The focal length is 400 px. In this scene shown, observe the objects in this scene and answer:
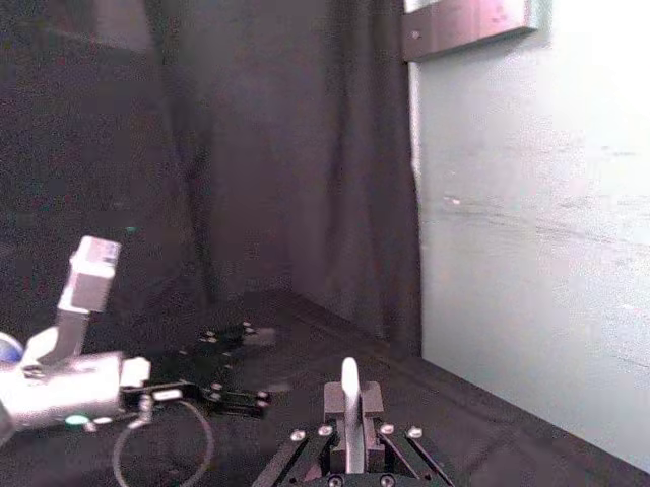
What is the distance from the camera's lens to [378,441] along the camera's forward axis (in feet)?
0.432

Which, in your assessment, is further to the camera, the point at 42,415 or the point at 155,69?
the point at 155,69

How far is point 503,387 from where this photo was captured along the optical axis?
84.7cm

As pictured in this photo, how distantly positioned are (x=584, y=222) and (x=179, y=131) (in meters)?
0.730

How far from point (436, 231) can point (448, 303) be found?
0.169m

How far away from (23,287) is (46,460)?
367 millimetres

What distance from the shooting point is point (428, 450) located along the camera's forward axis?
11.9 centimetres

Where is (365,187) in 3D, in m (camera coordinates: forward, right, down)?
(0.903, 0.092, -0.128)

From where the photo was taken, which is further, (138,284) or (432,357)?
(432,357)

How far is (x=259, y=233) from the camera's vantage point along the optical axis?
34.69 inches

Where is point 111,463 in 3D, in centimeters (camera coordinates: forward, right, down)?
(43.4, -23.4, 24.1)

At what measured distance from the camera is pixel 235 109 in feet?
2.577

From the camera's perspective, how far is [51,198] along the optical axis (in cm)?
67.8

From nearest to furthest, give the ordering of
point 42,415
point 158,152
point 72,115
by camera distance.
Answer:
point 42,415
point 72,115
point 158,152

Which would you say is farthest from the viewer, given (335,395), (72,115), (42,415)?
(72,115)

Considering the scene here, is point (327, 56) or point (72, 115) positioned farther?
point (327, 56)

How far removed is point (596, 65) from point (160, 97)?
2.341 ft

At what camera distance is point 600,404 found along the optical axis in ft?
2.269

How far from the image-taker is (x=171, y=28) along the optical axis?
697mm

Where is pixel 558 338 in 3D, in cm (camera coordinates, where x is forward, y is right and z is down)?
(72.8, 42.9, 17.4)

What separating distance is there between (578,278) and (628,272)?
0.074 m

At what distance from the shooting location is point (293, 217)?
0.895 metres

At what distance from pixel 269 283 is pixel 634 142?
28.10 inches
